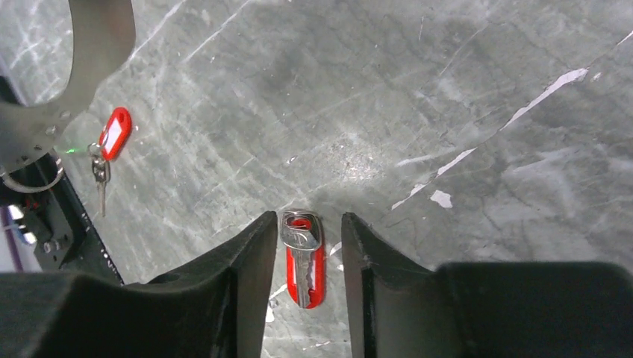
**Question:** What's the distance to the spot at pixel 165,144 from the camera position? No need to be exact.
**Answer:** about 0.21m

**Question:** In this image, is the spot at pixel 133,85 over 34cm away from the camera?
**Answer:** no

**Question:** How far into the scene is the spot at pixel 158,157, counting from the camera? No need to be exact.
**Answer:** about 0.22m

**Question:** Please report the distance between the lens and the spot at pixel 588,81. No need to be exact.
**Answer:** about 0.10m

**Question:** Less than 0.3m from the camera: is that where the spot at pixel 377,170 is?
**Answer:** yes

